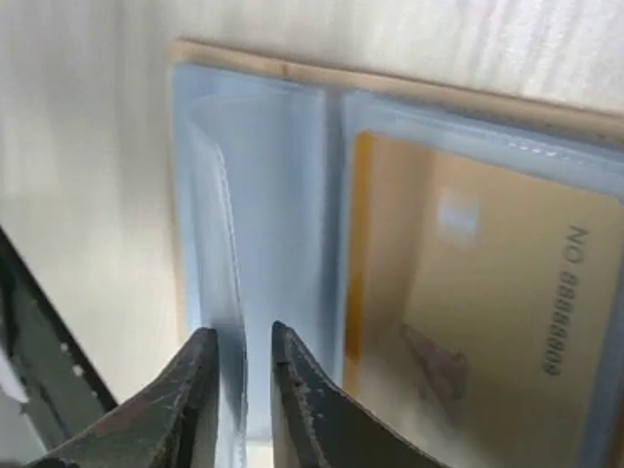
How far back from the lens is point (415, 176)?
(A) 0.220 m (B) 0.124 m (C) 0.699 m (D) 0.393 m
B

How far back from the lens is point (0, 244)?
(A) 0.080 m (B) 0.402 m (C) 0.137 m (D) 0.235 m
B

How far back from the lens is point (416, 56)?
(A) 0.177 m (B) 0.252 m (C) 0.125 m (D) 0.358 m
C

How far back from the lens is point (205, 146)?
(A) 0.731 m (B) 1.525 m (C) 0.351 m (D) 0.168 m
D

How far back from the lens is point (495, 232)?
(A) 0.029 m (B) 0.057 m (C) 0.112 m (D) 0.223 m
C

